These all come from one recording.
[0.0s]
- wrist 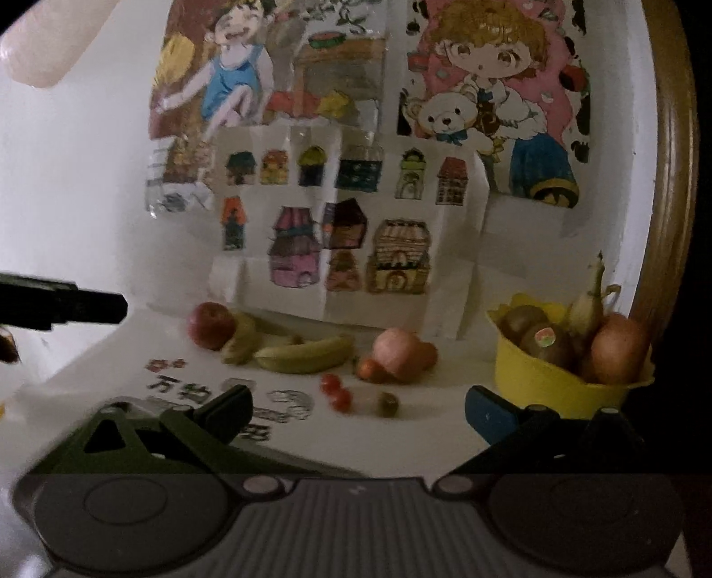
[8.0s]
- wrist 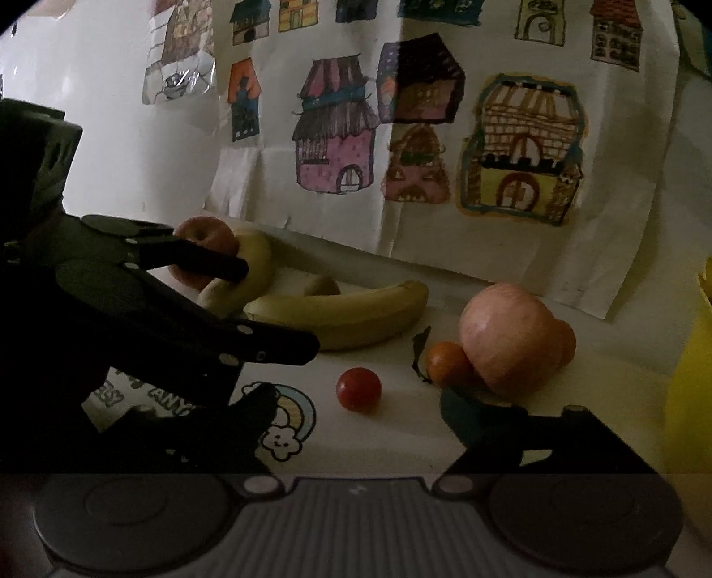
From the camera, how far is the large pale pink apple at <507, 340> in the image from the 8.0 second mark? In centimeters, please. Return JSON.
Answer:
{"answer_cm": 15.7}
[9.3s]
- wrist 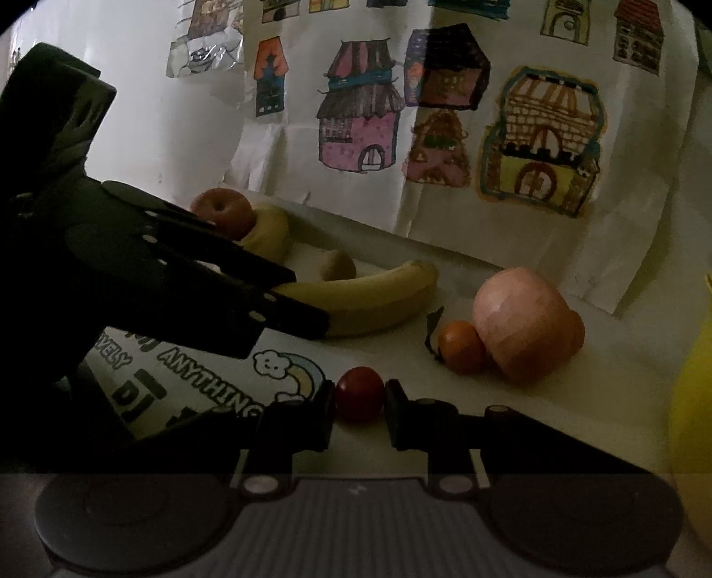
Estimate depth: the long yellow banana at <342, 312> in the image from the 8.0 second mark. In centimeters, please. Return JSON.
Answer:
{"answer_cm": 21.1}
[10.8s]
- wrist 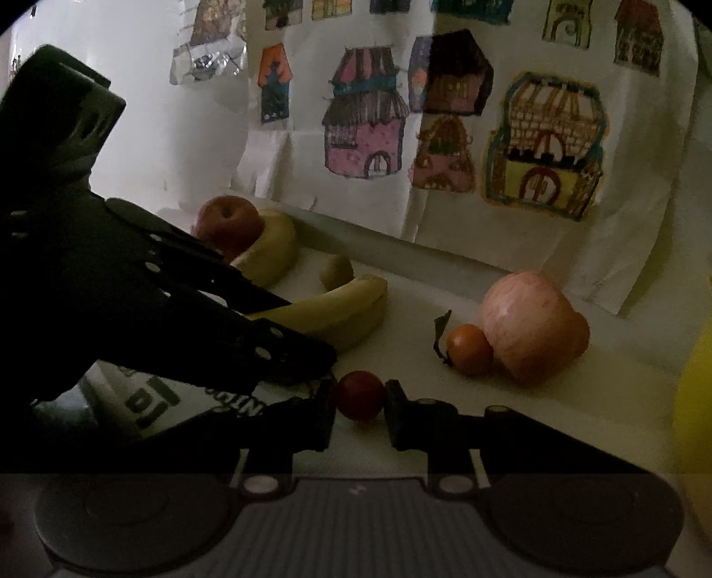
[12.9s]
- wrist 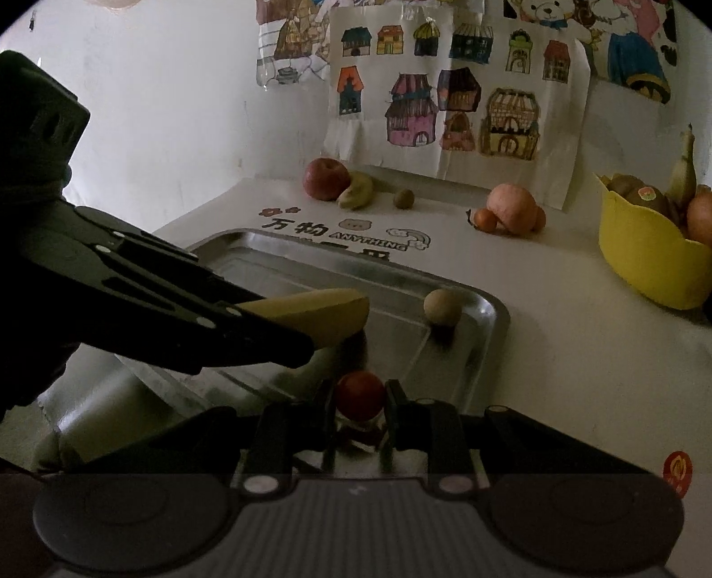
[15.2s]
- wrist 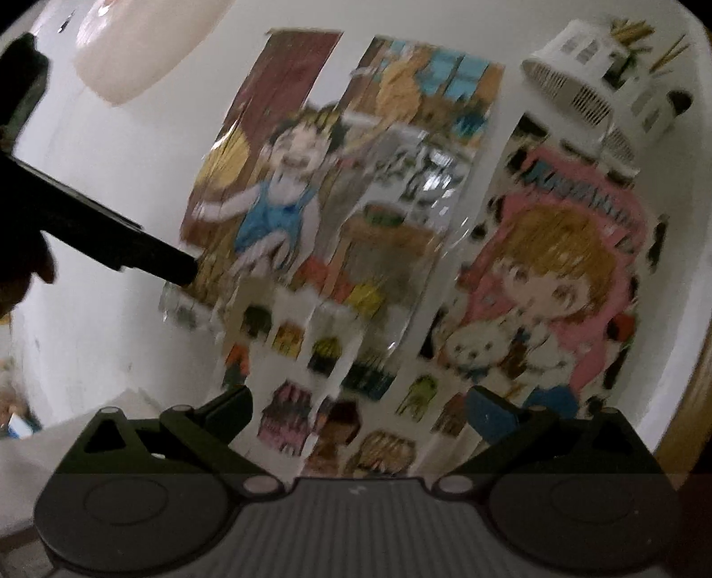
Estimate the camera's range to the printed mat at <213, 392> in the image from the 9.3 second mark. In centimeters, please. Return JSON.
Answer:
{"answer_cm": 16.8}
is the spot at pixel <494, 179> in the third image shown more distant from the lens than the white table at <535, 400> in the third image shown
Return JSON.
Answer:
{"answer": true}
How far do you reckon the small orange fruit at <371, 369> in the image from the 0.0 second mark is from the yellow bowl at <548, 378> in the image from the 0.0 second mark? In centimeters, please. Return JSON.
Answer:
{"answer_cm": 20.4}
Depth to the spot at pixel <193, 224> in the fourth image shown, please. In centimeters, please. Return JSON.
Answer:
{"answer_cm": 27.5}
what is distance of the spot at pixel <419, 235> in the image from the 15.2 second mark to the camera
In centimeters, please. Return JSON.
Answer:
{"answer_cm": 38.1}
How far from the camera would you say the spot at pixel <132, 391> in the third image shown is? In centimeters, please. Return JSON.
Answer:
{"answer_cm": 16.0}
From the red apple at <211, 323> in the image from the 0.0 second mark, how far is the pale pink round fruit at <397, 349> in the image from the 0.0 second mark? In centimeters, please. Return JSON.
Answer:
{"answer_cm": 25.0}
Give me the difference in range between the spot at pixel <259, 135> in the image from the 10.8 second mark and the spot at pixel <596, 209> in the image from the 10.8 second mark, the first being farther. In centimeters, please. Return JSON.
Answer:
{"answer_cm": 12.0}
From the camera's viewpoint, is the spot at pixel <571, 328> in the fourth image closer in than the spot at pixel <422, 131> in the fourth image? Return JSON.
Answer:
{"answer": true}
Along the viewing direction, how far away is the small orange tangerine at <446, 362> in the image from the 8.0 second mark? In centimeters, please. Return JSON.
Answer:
{"answer_cm": 17.9}
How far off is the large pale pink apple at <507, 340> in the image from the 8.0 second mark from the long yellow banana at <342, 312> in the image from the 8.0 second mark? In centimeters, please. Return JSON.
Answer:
{"answer_cm": 10.3}
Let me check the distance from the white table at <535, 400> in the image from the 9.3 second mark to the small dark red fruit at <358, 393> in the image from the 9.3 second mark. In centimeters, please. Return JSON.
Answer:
{"answer_cm": 11.0}
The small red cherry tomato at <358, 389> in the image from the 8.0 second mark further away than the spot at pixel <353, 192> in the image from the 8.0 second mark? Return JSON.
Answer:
{"answer": false}
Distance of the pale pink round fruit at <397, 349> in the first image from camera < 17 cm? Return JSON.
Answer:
{"answer": false}
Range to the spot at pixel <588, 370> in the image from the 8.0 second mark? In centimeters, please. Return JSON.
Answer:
{"answer_cm": 19.1}
